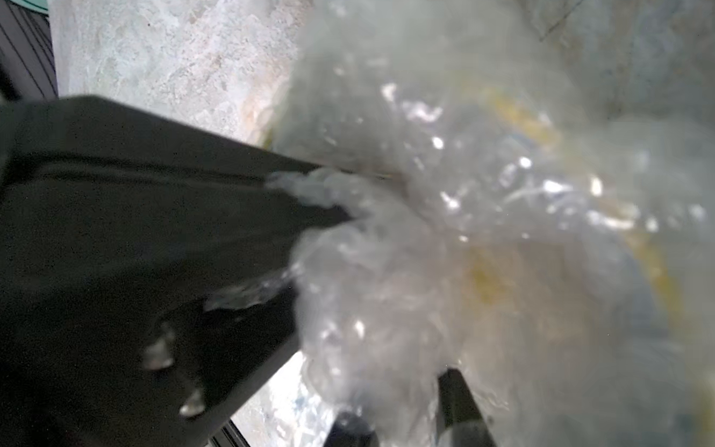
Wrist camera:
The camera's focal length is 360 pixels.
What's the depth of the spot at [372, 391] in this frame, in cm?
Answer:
8.2 cm
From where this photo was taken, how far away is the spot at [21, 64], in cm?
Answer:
47.1 cm
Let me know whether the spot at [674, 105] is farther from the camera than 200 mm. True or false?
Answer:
False
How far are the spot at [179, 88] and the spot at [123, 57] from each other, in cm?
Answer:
9.5 cm
